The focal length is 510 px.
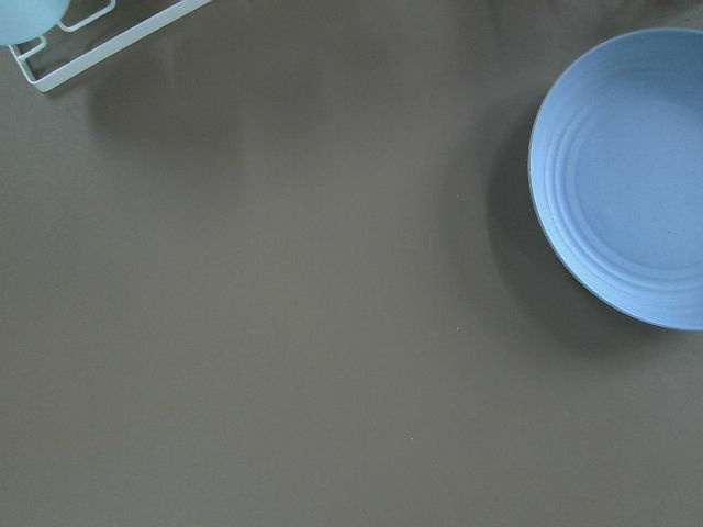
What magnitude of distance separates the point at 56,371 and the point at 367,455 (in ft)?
0.540

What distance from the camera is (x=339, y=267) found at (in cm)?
27.5

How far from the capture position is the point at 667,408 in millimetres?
282

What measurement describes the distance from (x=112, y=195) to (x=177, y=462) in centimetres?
14.2

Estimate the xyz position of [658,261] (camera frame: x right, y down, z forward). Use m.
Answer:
(0.176, -0.003, 0.292)

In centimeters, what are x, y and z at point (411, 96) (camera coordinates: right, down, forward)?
(3.3, -9.6, 28.7)

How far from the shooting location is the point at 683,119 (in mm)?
305

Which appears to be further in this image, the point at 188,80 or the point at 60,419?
the point at 188,80

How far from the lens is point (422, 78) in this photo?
0.946 ft

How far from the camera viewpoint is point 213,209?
27.2cm

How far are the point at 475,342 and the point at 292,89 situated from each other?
0.171 m

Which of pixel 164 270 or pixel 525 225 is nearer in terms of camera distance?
pixel 164 270

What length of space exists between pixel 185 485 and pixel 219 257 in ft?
0.386

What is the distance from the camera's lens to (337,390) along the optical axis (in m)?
0.269

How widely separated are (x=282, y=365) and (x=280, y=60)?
0.545 ft

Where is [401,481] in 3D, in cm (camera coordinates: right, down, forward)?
(2.6, 11.3, 26.8)

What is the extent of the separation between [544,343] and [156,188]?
226 mm

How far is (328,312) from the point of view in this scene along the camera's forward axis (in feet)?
0.894

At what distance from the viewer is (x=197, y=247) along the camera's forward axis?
270 mm

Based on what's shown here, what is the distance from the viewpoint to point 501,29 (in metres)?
0.296
